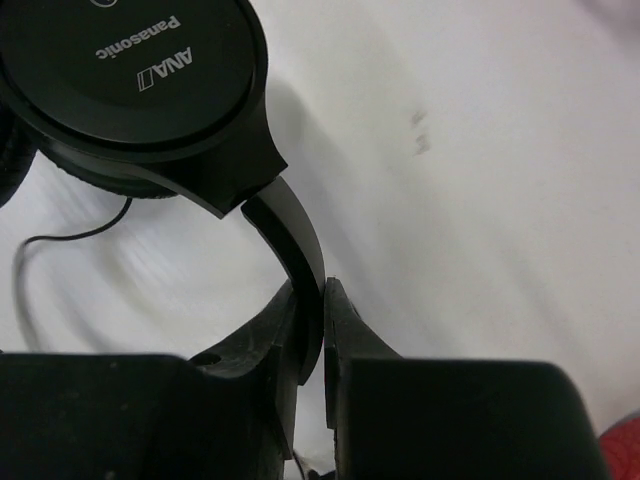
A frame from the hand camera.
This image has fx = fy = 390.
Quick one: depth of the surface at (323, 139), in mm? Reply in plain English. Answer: Along the camera's viewing axis, the surface at (323, 139) is 209 mm out.
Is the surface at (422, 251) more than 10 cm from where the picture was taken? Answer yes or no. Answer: yes
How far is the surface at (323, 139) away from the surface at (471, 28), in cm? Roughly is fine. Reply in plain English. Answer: The surface at (323, 139) and the surface at (471, 28) are 10 cm apart.
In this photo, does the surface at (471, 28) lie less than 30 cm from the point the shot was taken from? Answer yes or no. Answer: yes
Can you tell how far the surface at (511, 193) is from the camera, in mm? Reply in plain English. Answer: Seen from the camera, the surface at (511, 193) lies at a depth of 222 mm.
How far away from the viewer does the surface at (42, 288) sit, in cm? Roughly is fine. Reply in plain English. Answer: The estimated depth of the surface at (42, 288) from the camera is 22 cm.
